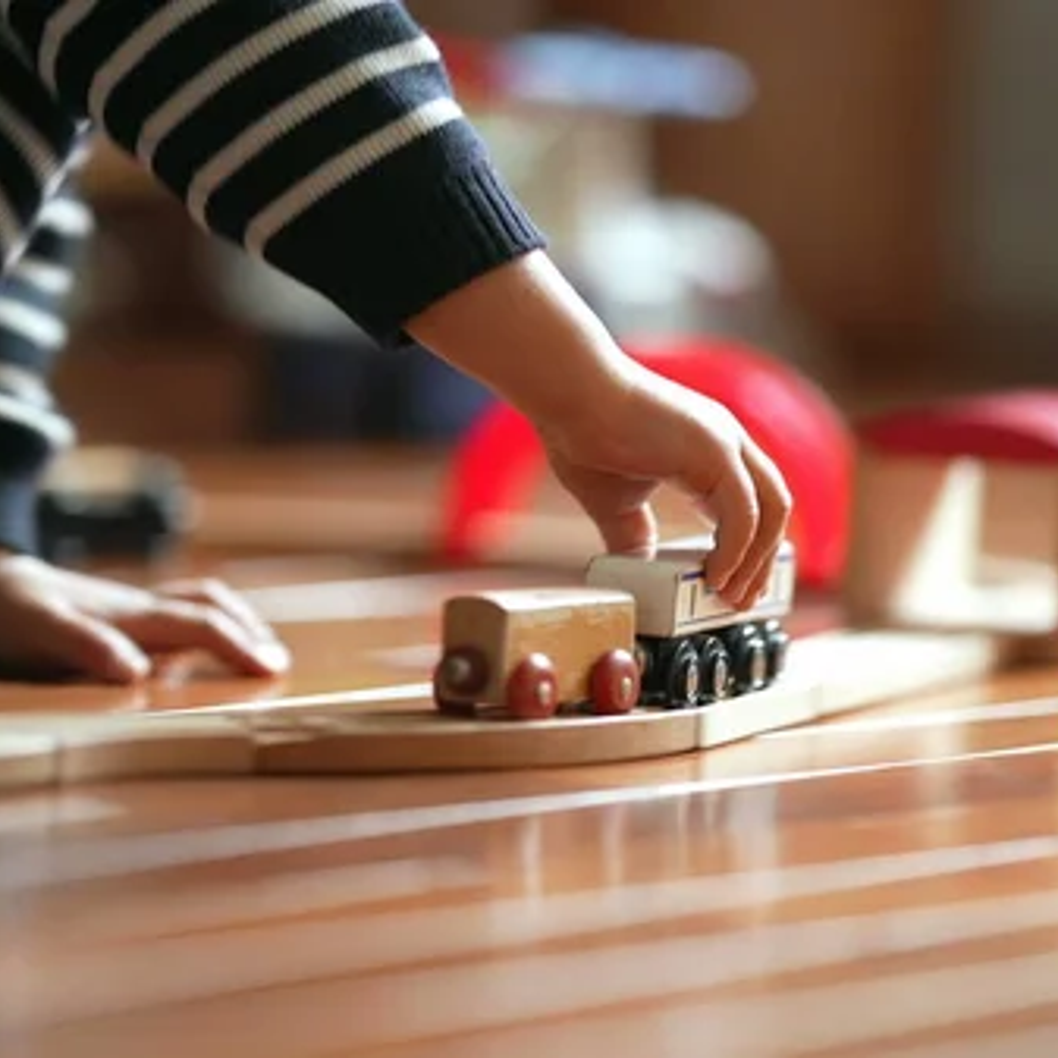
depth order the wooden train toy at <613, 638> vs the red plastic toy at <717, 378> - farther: The red plastic toy
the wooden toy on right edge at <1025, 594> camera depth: 1.6 m
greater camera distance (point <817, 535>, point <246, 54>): Point <817, 535>
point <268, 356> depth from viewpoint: 2.4 m
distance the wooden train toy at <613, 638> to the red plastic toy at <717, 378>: 0.4 m
